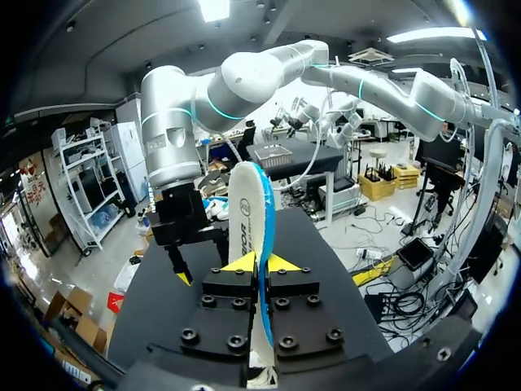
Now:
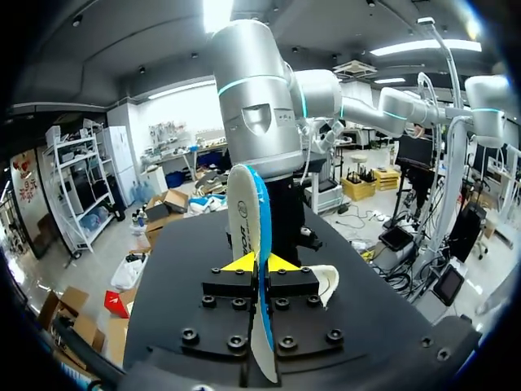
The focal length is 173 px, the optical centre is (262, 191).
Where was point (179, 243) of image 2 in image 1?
[162, 265]
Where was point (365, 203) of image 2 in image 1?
[384, 203]
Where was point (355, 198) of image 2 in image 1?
[373, 198]
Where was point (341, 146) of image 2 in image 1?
[359, 139]
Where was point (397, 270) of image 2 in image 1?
[412, 288]
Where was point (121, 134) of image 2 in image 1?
[131, 130]
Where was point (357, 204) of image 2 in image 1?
[375, 204]
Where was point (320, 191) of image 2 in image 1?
[335, 190]
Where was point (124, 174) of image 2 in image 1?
[134, 170]
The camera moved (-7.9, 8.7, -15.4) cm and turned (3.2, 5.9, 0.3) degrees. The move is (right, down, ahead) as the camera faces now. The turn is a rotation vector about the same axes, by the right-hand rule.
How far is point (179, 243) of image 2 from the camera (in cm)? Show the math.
Same point in image 1: (162, 265)
Lens distortion: too large to triangulate
Depth by eye ~ 59.4 cm
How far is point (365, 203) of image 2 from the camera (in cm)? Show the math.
Same point in image 1: (384, 203)
Lens distortion: too large to triangulate
Depth by eye ~ 206.6 cm
